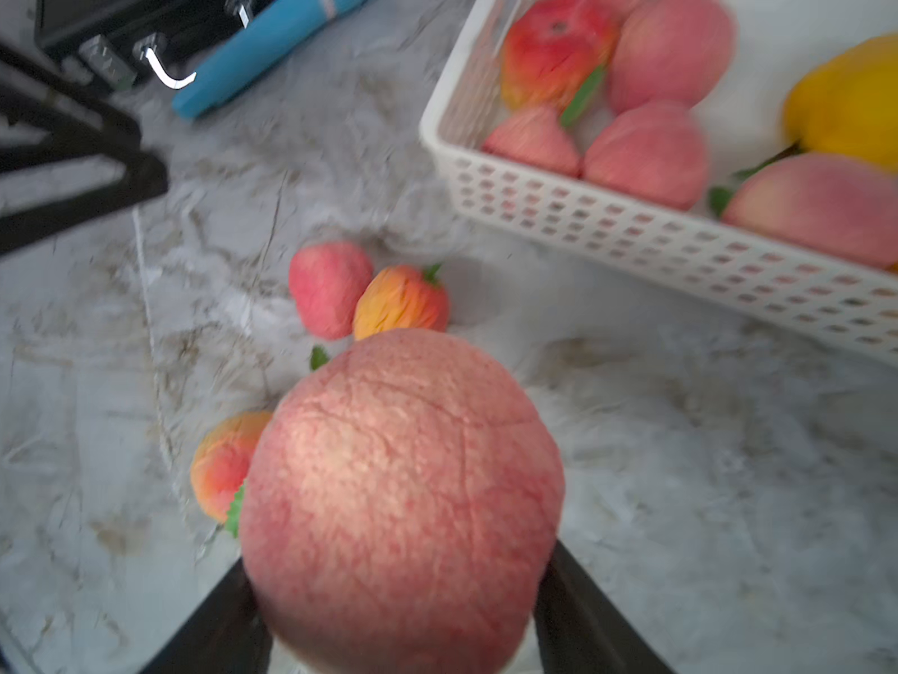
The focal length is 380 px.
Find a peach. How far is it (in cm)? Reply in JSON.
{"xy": [404, 485], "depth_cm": 6.8}
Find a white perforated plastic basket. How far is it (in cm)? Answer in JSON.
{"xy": [666, 244], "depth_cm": 20.7}
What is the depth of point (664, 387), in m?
0.24
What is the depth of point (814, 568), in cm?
20.5
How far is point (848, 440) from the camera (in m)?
0.21
